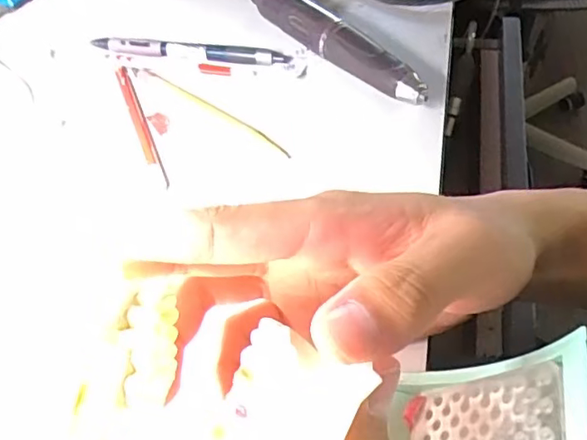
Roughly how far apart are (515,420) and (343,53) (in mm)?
244

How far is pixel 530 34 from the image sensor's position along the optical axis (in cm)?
135.8

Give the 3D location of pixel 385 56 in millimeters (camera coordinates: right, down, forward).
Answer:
(54, -96, 333)

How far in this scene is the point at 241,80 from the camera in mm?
372

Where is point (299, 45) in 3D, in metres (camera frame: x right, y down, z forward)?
(0.004, -0.119, 0.383)

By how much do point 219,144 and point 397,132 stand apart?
0.350ft

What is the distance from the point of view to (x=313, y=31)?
36.5 centimetres

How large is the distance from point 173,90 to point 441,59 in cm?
17.5

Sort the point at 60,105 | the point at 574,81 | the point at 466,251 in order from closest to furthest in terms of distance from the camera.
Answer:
1. the point at 466,251
2. the point at 60,105
3. the point at 574,81

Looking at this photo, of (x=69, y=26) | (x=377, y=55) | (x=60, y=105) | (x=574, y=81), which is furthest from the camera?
(x=574, y=81)

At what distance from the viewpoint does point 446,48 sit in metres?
0.371

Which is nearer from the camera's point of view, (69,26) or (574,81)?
(69,26)

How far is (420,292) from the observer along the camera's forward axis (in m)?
0.150

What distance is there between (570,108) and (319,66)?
158.0 cm

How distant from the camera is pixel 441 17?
394 millimetres

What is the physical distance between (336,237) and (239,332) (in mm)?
70

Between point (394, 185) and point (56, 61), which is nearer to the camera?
point (394, 185)

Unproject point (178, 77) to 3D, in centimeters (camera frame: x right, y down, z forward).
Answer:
(-7.7, -9.6, 37.9)

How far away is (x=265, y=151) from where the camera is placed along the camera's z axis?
0.323m

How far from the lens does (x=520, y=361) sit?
0.186 m

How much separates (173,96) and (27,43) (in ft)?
0.458

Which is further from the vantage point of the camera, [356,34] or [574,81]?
[574,81]

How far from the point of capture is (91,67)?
39.4 centimetres
